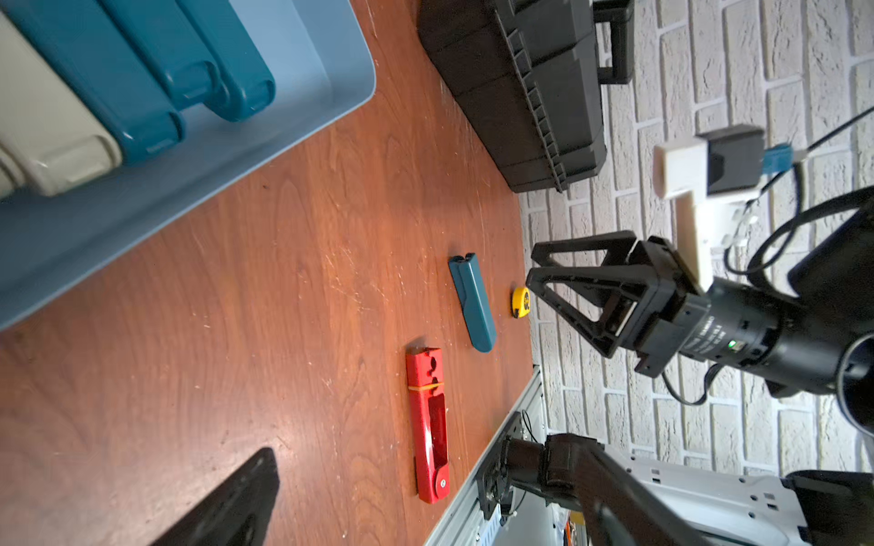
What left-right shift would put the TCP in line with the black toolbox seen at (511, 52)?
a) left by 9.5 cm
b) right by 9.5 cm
b) right by 9.5 cm

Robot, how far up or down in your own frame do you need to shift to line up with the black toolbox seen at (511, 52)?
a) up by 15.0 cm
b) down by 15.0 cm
a) up by 15.0 cm

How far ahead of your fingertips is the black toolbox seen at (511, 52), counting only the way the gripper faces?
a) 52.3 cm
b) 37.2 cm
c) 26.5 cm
b) 37.2 cm

